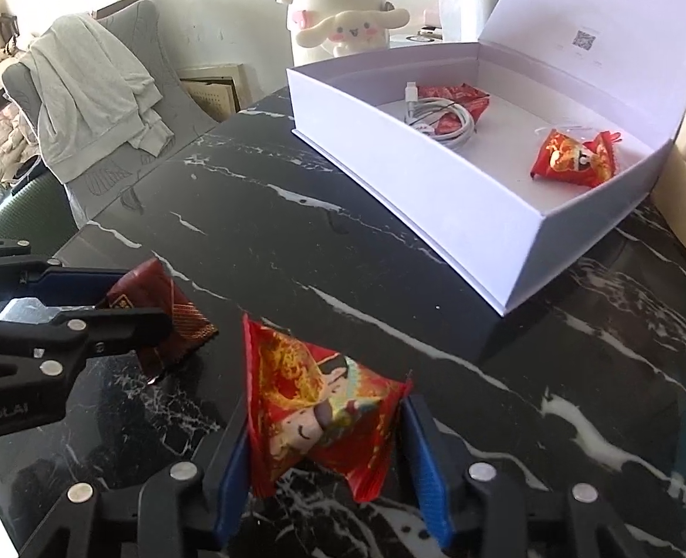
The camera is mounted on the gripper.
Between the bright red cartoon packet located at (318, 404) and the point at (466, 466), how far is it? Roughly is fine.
approximately 4 centimetres
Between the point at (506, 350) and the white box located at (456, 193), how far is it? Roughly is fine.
approximately 7 centimetres
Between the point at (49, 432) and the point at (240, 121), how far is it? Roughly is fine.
approximately 29 centimetres
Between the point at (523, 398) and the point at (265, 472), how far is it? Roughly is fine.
approximately 10 centimetres
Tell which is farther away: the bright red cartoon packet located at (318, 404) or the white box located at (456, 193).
the white box
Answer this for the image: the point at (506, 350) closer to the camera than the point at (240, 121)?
yes
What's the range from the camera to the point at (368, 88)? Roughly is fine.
approximately 28 centimetres
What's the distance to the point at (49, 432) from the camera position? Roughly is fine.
approximately 12 centimetres
